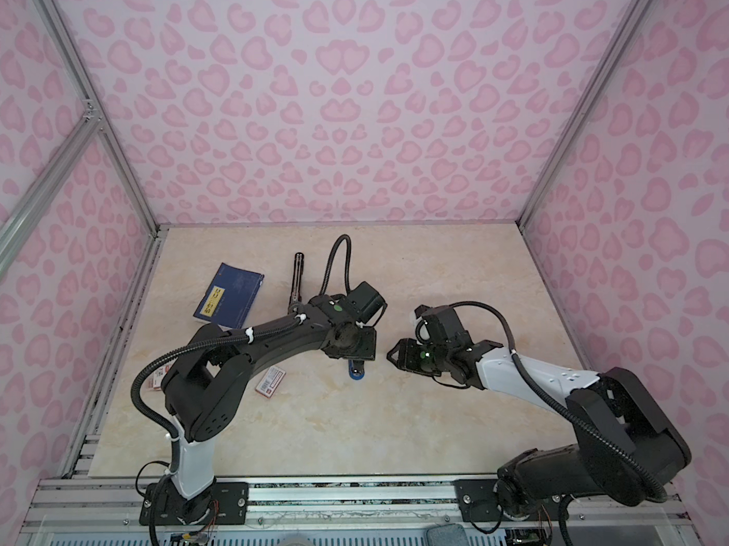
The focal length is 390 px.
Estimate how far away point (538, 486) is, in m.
0.609
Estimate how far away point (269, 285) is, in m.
1.082
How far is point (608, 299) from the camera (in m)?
0.938
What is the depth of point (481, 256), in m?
1.160
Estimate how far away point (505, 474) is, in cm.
67.3
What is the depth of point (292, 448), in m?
0.815
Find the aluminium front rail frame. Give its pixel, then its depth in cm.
(340, 510), 74.3 cm
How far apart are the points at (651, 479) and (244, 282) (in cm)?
88.1
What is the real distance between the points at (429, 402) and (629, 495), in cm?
46.2
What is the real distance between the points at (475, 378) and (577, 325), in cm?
57.8
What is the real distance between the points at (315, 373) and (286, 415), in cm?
11.6
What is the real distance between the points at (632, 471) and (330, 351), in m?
0.500
